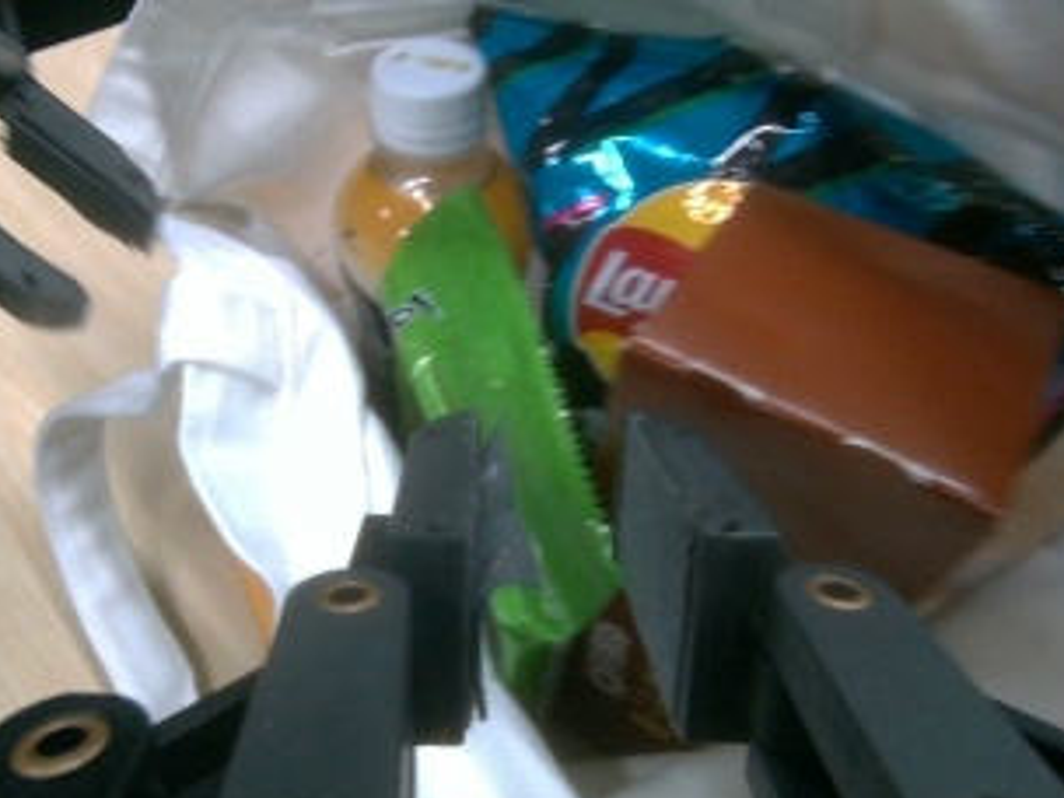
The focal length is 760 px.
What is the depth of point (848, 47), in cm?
15.0
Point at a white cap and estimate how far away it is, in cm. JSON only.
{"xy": [428, 71], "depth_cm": 19.0}
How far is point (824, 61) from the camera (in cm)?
15.6
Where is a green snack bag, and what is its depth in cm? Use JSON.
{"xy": [463, 323], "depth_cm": 17.7}
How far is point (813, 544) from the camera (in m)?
0.105
